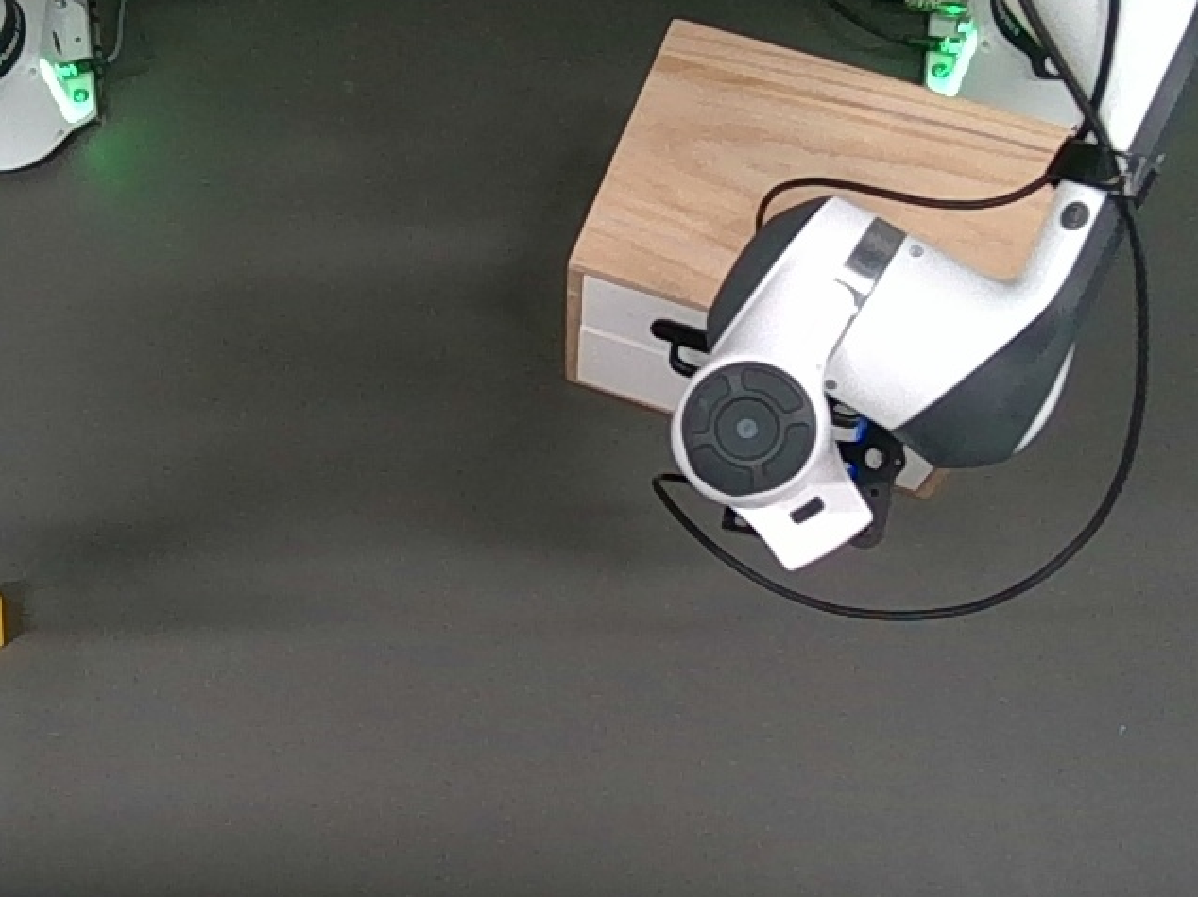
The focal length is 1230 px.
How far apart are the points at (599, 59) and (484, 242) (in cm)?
24.5
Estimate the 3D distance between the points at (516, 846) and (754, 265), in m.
0.555
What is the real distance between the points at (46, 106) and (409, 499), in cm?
55.1
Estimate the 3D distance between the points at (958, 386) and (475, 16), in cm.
86.0
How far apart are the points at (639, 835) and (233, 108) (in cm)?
83.3
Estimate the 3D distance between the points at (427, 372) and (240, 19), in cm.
47.7
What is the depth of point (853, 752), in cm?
102.7
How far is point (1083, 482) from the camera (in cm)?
109.6
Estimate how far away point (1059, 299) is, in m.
0.615
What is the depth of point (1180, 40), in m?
0.580
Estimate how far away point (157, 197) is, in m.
1.249
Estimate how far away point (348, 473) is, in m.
1.136
